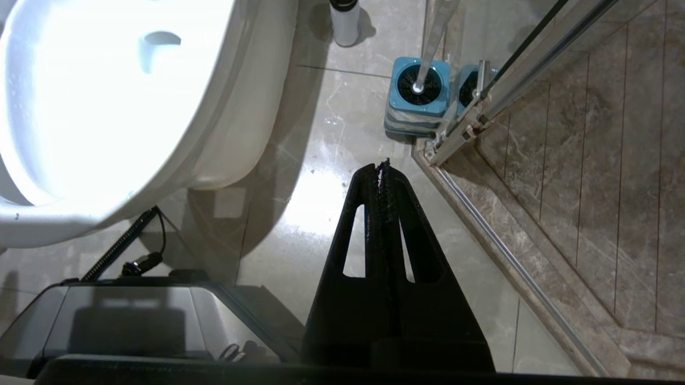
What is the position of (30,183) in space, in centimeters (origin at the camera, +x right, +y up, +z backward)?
(-38.3, 1.3, -41.2)

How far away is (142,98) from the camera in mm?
565

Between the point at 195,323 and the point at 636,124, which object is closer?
the point at 195,323

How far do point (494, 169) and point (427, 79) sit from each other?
0.248 meters

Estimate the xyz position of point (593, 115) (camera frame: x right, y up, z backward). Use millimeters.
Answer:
(544, 172, -728)

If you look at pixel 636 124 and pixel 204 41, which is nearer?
pixel 204 41

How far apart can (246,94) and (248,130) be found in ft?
0.273

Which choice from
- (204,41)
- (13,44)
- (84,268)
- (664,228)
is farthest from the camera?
(84,268)

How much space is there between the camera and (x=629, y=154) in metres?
0.711

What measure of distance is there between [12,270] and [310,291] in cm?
71.2

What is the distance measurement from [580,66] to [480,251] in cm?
47.3

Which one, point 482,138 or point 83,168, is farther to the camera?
point 482,138

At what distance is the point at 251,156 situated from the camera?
28.68 inches

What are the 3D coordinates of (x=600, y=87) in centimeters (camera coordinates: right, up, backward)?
(56.8, 23.4, -73.8)

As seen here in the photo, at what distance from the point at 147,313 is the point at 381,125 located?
57.0cm

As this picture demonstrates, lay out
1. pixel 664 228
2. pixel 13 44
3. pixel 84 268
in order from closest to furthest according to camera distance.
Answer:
pixel 13 44 < pixel 664 228 < pixel 84 268

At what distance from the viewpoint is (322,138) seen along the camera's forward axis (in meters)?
0.773

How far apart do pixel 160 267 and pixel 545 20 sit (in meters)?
0.811

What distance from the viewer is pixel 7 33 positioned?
448 mm

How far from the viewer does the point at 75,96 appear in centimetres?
51.1

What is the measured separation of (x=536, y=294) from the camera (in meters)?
0.655

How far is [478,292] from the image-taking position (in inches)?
27.72

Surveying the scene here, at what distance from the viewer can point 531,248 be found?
0.670 meters
